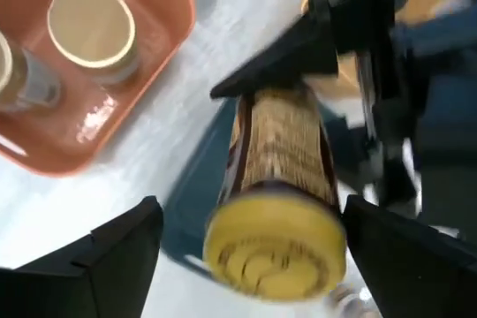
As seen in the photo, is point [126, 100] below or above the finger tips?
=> above
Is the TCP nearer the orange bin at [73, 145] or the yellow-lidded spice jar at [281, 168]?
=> yellow-lidded spice jar
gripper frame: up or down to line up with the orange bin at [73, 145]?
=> down
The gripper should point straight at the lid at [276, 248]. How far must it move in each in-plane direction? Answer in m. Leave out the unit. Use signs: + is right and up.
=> (0.006, 0.000)
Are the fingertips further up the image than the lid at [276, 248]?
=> yes
